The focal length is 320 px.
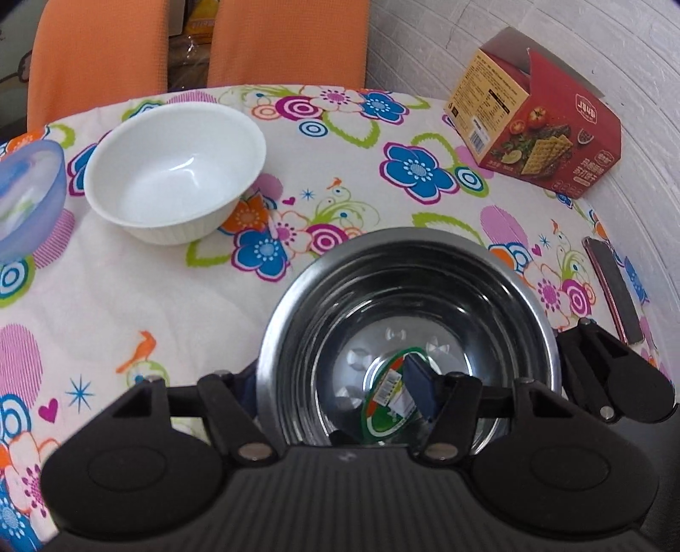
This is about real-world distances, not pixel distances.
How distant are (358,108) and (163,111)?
217 millimetres

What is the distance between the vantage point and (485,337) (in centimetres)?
16.4

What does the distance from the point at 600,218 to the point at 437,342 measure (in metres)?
0.43

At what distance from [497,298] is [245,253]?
0.15 meters

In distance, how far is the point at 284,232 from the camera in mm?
208

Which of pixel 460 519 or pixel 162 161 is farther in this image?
pixel 162 161

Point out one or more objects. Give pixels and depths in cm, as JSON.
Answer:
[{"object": "flowered tablecloth", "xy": [140, 297], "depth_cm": 15.7}, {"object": "white bowl", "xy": [174, 170], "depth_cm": 20.2}, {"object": "red cracker box", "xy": [540, 115], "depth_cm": 25.8}, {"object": "steel bowl", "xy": [489, 306], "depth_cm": 15.9}, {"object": "green sticker", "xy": [383, 408], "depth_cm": 15.4}, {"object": "phone", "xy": [614, 289], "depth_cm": 30.6}]

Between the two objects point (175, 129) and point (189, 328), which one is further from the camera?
point (175, 129)

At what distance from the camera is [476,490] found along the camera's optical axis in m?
0.05

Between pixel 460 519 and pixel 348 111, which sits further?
pixel 348 111

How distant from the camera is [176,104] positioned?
0.566 feet

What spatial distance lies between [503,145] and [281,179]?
0.24 m

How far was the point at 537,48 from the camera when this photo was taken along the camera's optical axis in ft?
0.82

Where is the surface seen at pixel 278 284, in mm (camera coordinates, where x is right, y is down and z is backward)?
(-44, 1, -189)

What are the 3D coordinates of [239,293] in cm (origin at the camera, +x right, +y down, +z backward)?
(-6.6, 0.7, -17.8)

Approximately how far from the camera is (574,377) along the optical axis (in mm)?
118

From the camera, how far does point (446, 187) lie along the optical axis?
0.29 metres

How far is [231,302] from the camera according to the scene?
0.17 m
